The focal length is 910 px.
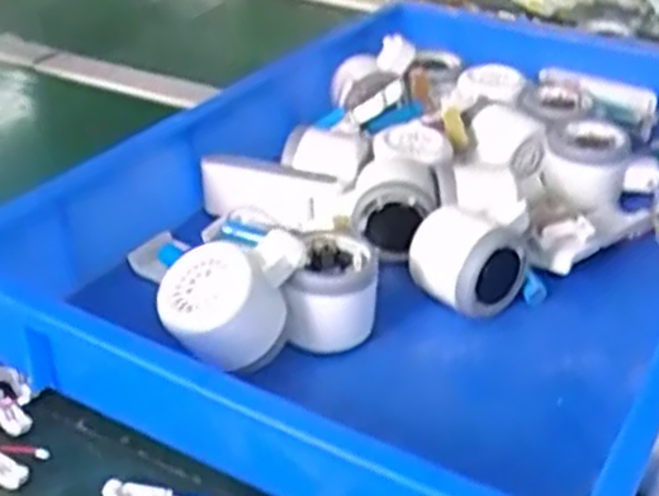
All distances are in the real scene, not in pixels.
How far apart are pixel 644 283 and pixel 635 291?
0.045 ft

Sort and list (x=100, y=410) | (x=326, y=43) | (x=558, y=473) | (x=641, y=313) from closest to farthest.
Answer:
(x=558, y=473) → (x=100, y=410) → (x=641, y=313) → (x=326, y=43)

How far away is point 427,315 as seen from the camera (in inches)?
22.28

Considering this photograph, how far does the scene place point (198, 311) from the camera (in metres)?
0.474

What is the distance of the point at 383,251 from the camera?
1.966ft

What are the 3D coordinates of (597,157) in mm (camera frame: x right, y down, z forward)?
(192, -64, 650)

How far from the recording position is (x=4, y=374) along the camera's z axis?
50.8 cm

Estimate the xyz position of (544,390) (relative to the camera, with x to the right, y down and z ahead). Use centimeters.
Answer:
(12.0, 7.9, 50.4)

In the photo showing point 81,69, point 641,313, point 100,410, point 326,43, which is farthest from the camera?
point 81,69

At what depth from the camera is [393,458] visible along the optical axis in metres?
0.372

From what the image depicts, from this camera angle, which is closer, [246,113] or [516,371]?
[516,371]

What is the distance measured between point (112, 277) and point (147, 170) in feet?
0.249

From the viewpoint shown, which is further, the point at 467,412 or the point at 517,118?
the point at 517,118

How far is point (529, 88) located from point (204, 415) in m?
0.403

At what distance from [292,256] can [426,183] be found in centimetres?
15.4

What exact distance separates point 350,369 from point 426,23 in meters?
0.464

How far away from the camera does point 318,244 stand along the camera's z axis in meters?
0.540

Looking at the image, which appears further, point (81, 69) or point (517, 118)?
point (81, 69)

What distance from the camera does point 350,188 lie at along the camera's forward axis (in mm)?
621

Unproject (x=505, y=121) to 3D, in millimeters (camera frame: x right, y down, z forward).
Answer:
(131, -95, 683)

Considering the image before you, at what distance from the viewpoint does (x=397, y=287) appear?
593mm

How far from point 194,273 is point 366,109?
0.247 m

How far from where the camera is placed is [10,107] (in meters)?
2.216
